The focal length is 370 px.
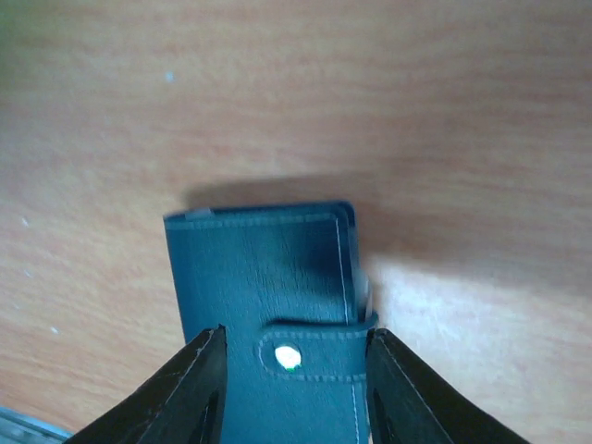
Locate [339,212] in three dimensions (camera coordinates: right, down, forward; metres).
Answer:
(0.015, -0.002, 0.117)

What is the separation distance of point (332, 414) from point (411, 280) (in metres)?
0.057

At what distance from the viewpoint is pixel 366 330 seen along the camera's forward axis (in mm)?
122

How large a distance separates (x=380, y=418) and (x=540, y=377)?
0.083 metres

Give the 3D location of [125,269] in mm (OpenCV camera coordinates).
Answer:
(-81, 24, 174)

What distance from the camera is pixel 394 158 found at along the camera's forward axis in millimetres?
129

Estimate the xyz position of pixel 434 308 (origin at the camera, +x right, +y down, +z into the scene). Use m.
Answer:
(0.053, 0.033, 0.136)

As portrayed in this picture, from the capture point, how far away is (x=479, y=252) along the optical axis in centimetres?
12.7

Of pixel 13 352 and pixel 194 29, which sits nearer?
pixel 194 29

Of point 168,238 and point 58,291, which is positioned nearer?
point 168,238

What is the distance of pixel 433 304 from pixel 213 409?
0.287ft

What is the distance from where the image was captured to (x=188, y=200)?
0.513 feet

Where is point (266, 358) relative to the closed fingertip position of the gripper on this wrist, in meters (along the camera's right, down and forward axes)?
(-0.010, 0.017, 0.038)

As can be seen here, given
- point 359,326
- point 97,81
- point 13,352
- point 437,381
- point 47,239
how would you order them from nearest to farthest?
point 437,381
point 359,326
point 97,81
point 47,239
point 13,352

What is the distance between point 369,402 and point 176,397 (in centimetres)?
5.4

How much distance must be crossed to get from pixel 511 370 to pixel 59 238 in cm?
21.0

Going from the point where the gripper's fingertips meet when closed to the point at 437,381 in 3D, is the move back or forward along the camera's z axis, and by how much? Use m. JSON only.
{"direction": "back", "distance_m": 0.030}

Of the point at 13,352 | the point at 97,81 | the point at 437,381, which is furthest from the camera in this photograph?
the point at 13,352

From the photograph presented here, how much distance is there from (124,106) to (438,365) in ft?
0.549

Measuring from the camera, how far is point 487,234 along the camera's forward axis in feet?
0.410

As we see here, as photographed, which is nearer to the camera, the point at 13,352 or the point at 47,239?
the point at 47,239

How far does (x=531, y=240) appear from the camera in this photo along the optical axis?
0.399 feet

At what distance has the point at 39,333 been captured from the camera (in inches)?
7.95

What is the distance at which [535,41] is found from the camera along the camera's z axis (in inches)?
4.32

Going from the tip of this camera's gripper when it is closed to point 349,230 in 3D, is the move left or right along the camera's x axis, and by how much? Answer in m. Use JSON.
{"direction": "right", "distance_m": 0.018}

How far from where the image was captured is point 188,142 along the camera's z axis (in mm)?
151

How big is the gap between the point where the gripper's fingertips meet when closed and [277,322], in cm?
3.5
